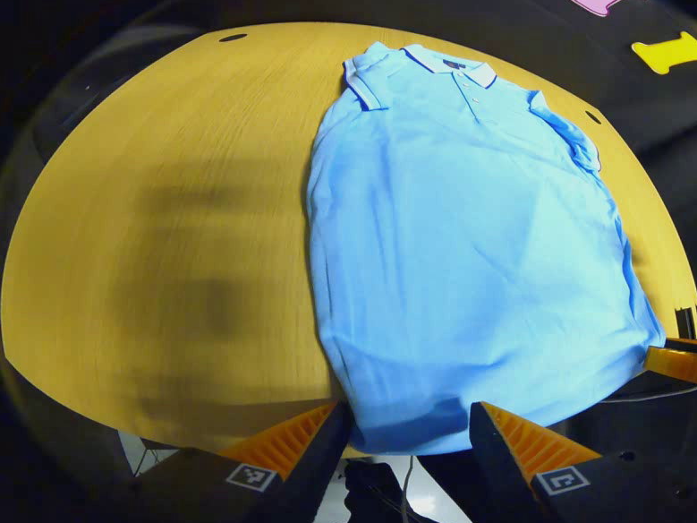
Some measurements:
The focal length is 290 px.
Which one is closer to the lens, the point at <225, 342> or the point at <333, 83>, in this image?
the point at <225, 342>
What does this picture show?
A light blue polo shirt with short sleeves lies spread on a wooden table, with black and orange gripper fingers at the edge of the view.
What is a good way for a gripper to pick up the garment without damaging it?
Pinch the fabric gently, without yanking
What's the camera depth reading for the point at <626, 357> in metres?
0.163m
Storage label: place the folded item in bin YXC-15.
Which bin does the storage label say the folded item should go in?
YXC-15
If I'm looking through this camera, how far away is the wooden table at <182, 223> in metres?
0.167m
